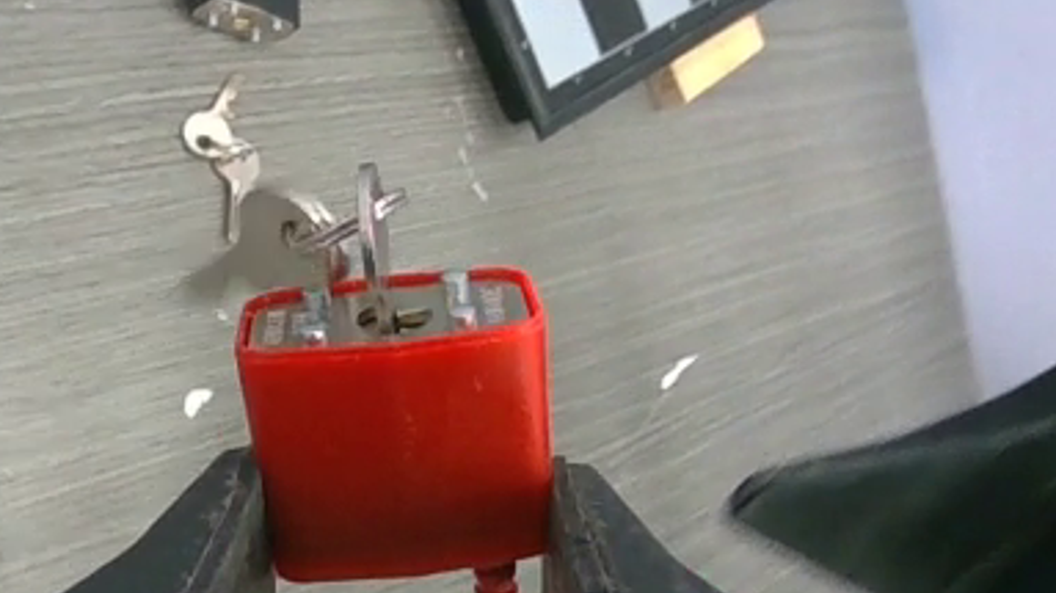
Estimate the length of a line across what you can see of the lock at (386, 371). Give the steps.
Actual size ≈ 3.4 cm
Edges: (241, 377), (547, 366)
Apparent size = √((547 − 241)² + (377 − 366)²) = 306 px
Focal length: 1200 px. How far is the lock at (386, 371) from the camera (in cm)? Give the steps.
Depth = focal length × actual size / apparent size = 1200 × 3.4 / 306 = 13.3 cm
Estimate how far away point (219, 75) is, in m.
0.368
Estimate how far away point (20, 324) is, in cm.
31.8
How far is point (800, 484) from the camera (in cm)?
26.0
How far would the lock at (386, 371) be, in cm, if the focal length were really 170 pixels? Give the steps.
Depth = focal length × actual size / apparent size = 170 × 3.4 / 306 = 1.9 cm
